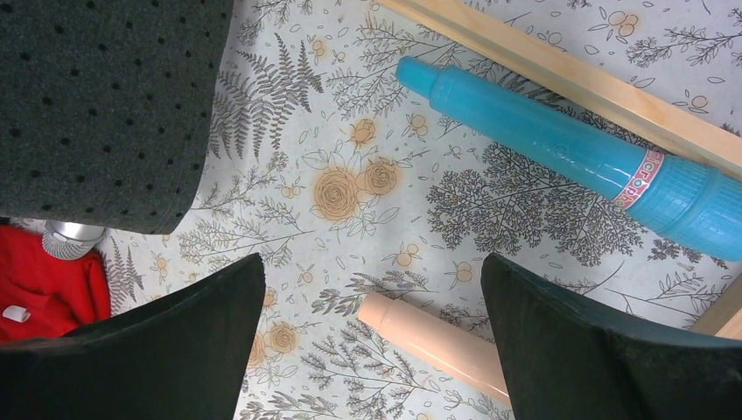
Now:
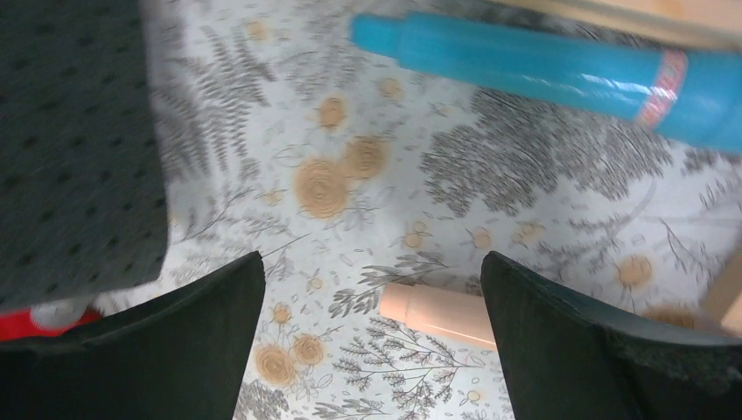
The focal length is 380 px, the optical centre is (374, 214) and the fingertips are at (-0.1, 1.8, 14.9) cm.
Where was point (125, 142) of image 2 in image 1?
[185, 108]
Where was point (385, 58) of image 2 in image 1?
[421, 97]
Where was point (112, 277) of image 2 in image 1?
[138, 217]
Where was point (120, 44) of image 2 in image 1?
[208, 29]
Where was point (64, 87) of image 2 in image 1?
[153, 51]
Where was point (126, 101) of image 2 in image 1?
[196, 75]
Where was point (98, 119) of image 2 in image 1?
[170, 83]
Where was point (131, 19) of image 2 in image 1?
[221, 12]
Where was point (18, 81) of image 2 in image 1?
[122, 37]
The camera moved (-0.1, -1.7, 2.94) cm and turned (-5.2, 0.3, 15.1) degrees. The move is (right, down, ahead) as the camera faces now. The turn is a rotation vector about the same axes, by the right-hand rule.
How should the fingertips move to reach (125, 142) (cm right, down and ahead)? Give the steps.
Match in image 1: (185, 108)
Lens distortion: small
Without the rotation = (185, 108) rotated by (5.2, -0.3, -15.1) degrees = (152, 125)
Shift in x = 152 - 125 = 27 px
Pixels from centre = 152 - 374 = -222 px
Depth = (focal length · move right - pixels from centre · move ahead) / shift = (380 · (-0.1) - (-222) · 2.94) / 27 = (-38 - (-652.68)) / 27 = 614.68 / 27 = 22.8 cm
Right of the camera ≈ -15.1 cm
Down from the camera ≈ -4.4 cm
From the fingertips = (right, down, depth) - fingertips = (-15.1, -4.4, 22.8) - (-0.1, 1.8, 14.9) = (-15.0, -6.2, 7.9) cm
Would the fingertips close on that exact spot? no
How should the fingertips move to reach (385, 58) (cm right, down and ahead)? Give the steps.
Match in image 1: (421, 97)
Lens distortion: small
Without the rotation = (421, 97) rotated by (5.2, -0.3, -15.1) degrees = (383, 50)
Shift in y = 50 - 58 = -8 px, too small to triangulate
Depth by eye ≈ 24.6 cm
Right of the camera = (x - centre x) · depth / focal length = (385 - 374) · 24.6 / 380 = 0.7 cm
Down from the camera = (y - centre y) · depth / focal length = (58 - 214) · 24.6 / 380 = -10.1 cm
From the fingertips = (right, down, depth) - fingertips = (0.7, -10.1, 24.6) - (-0.1, 1.8, 14.9) = (0.8, -11.9, 9.7) cm
Would the fingertips close on that exact spot? no
